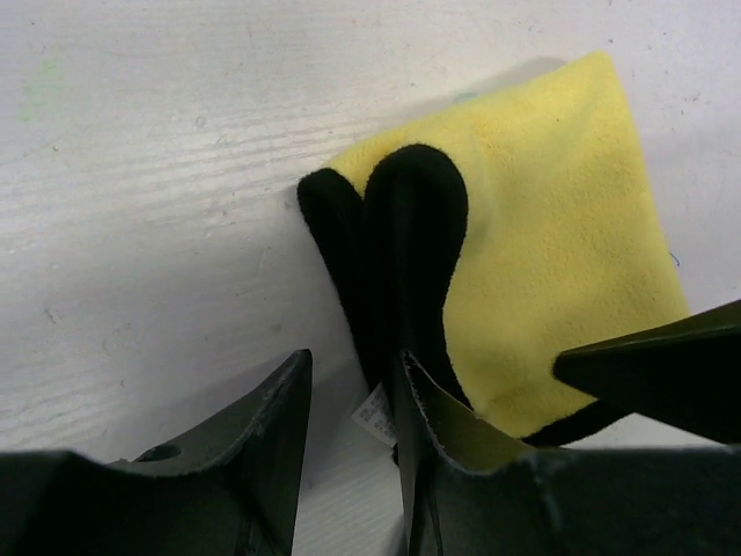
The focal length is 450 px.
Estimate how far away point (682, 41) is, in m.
0.243
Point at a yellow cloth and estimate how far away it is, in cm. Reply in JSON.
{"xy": [564, 266], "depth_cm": 18.0}
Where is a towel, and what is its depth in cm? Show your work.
Pixel: (488, 234)
Endpoints: (446, 109), (570, 440)
Size in pixels = sqrt((570 - 446)^2 + (440 - 109)^2) = 353 px
Real size ≈ 13.6 cm
Depth = focal length * real size / size in pixels = 450 * 13.6 / 353 = 17.3 cm
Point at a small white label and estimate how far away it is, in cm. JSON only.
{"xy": [372, 416], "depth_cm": 16.5}
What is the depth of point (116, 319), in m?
0.126
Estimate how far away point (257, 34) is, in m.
0.141
